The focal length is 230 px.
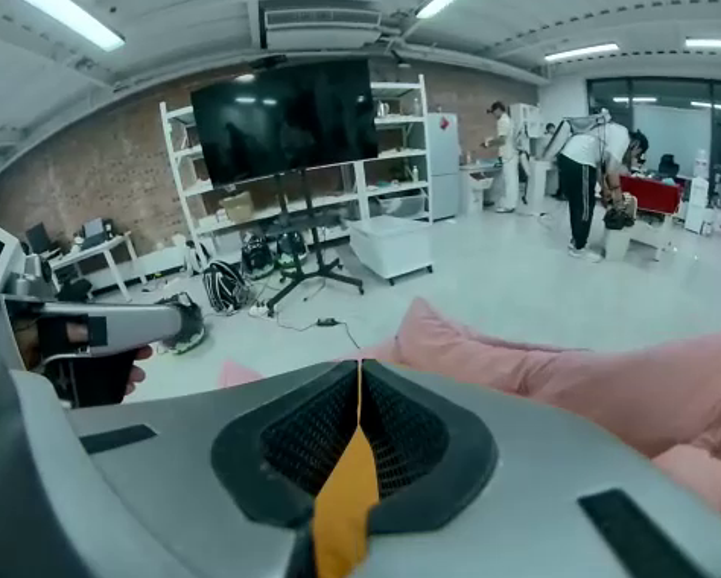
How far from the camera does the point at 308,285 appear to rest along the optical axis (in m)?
1.998

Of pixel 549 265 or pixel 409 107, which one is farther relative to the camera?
pixel 409 107

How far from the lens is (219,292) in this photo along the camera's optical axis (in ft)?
5.406

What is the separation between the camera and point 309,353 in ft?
4.374

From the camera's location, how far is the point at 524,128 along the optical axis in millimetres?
3023

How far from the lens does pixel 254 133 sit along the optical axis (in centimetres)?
120.1

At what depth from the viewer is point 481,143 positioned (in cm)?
312.6

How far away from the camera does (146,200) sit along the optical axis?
85.83 inches

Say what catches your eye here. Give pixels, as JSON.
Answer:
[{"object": "seat", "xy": [586, 371]}]

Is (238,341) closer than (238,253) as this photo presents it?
Yes

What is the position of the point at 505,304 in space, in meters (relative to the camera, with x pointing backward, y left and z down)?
(-1.439, -0.986, 0.134)

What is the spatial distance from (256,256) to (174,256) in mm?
1582

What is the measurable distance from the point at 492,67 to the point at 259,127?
406.5 cm

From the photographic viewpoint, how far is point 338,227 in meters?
2.788

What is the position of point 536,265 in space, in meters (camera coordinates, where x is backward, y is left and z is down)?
(-1.773, -1.574, -0.161)

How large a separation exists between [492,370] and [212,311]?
206.7 cm

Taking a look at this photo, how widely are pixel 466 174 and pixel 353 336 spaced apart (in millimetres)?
2890

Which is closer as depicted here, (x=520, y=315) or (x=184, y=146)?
(x=520, y=315)
